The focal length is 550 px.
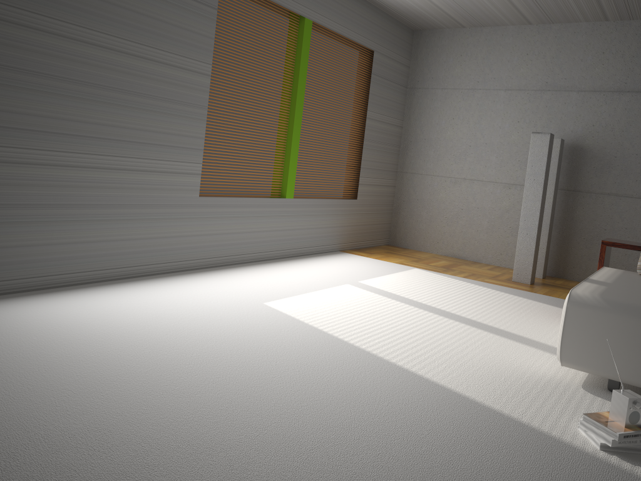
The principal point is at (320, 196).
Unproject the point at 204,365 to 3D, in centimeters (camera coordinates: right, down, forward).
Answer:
(-59, 86, 280)

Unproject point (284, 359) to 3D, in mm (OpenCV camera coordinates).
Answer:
(-196, 886, 3011)

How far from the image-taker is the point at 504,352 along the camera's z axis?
11.7 ft

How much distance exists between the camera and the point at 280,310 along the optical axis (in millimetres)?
3976

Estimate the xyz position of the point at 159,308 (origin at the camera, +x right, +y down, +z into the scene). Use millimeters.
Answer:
(-1072, 749, 3695)

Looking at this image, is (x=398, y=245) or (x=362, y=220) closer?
(x=362, y=220)

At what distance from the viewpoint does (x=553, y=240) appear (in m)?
6.91

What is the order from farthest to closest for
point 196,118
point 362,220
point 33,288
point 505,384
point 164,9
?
point 362,220, point 196,118, point 164,9, point 33,288, point 505,384

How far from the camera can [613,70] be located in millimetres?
6561

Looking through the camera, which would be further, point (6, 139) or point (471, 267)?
point (471, 267)

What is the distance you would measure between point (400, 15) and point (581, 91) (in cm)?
246

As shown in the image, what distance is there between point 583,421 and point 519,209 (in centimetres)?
494

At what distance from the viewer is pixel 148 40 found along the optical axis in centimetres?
428

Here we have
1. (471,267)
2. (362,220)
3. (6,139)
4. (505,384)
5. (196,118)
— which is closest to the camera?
(505,384)

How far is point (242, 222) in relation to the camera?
544 cm

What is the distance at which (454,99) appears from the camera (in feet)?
25.1

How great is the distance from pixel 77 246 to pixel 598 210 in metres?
5.73

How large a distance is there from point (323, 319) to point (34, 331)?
181 centimetres

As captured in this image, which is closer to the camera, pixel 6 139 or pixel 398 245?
pixel 6 139

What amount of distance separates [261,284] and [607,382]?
2674mm

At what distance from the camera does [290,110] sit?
596cm

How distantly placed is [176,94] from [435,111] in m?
4.29

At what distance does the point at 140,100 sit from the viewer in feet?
14.1
